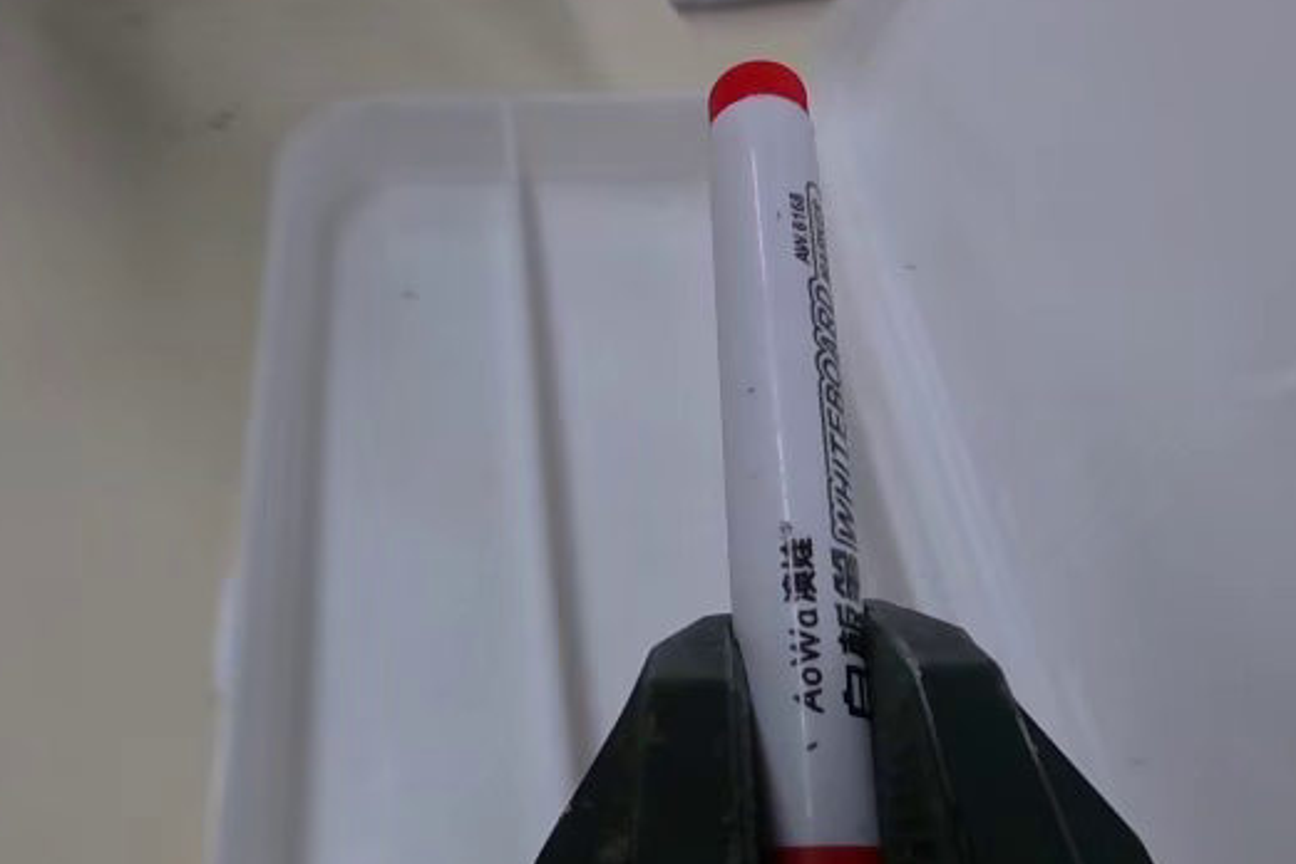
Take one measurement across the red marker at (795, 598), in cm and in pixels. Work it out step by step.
Actual size ≈ 1.2 cm
Opposite edges: (733, 603), (859, 594)
Size in the image = √((859 - 733)² + (603 - 594)²) = 126 px
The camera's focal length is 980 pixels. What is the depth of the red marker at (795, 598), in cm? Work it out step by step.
Depth = focal length × actual size / size in the image = 980 × 1.2 / 126 = 9.3 cm
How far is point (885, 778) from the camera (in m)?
0.079
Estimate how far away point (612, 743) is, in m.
0.073
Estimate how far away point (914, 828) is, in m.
0.070
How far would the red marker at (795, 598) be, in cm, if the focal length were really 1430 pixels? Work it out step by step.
Depth = focal length × actual size / size in the image = 1430 × 1.2 / 126 = 13.6 cm
